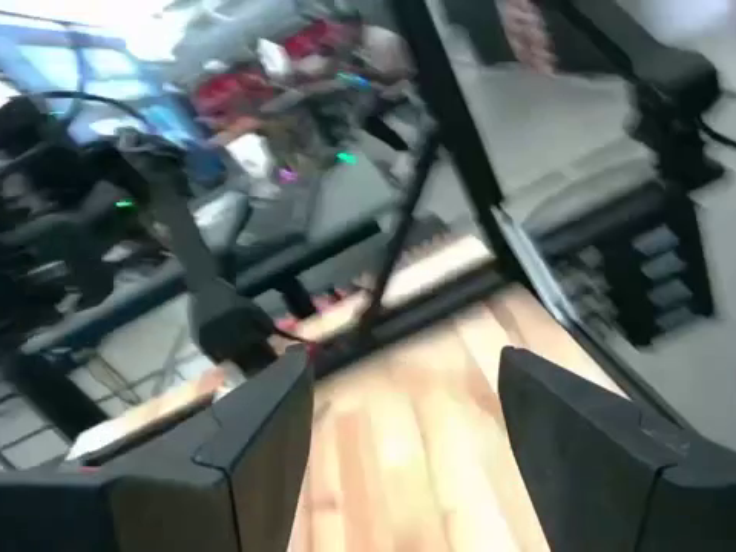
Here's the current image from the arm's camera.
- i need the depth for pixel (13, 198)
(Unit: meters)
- 0.356 m
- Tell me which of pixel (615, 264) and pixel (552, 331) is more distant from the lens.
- pixel (615, 264)
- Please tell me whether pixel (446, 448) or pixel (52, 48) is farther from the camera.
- pixel (52, 48)
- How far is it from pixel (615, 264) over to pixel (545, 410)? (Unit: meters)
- 0.609 m
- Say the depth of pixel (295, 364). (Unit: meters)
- 0.096 m
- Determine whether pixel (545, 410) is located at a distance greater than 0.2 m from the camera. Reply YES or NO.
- NO
